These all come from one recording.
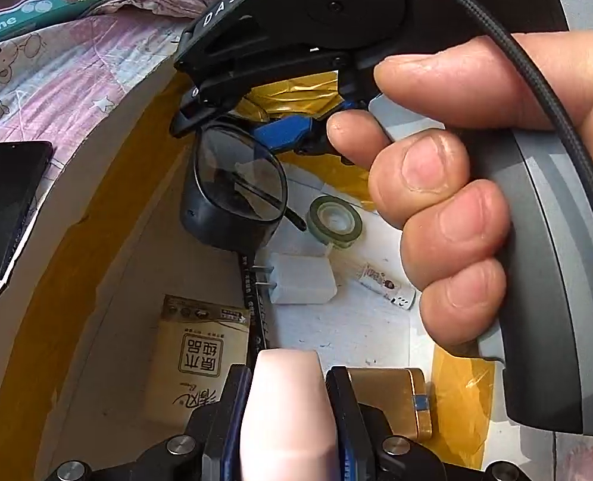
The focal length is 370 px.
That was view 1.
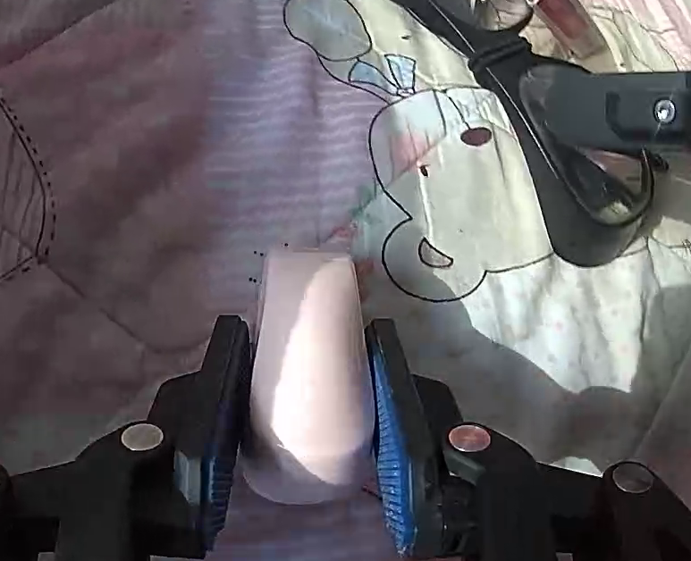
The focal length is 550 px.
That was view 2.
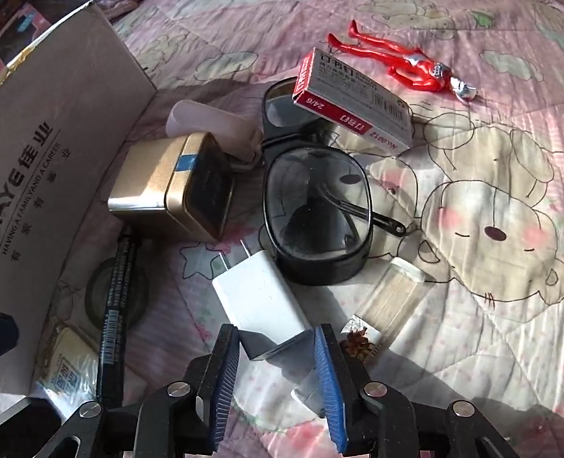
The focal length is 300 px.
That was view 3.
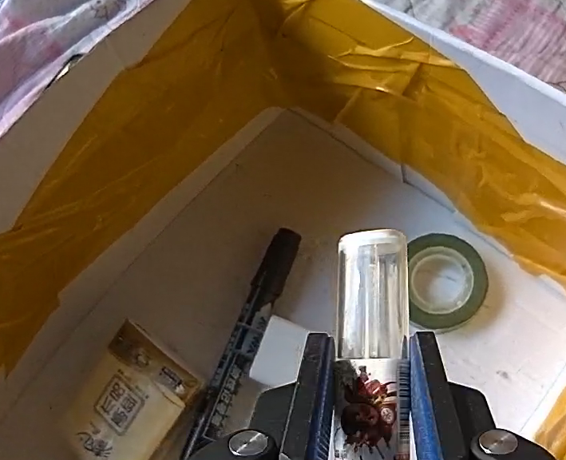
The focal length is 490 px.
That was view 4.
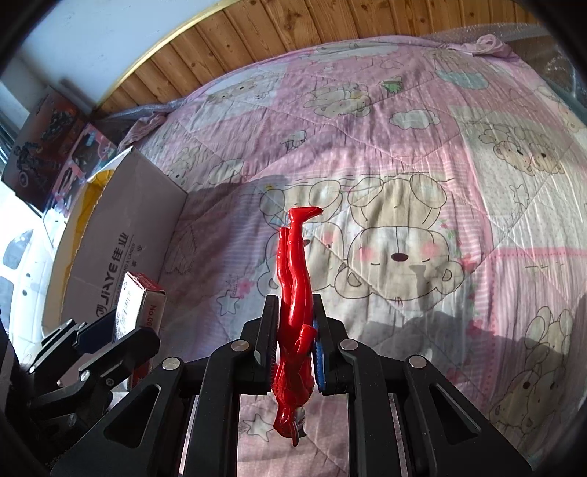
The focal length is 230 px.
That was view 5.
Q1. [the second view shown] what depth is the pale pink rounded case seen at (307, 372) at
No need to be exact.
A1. 93 millimeters

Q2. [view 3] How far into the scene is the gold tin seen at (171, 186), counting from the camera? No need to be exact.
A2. 132 millimeters

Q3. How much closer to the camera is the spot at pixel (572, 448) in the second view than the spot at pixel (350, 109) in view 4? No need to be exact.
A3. 89 millimeters

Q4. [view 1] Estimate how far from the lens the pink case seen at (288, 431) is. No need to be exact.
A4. 73 millimeters

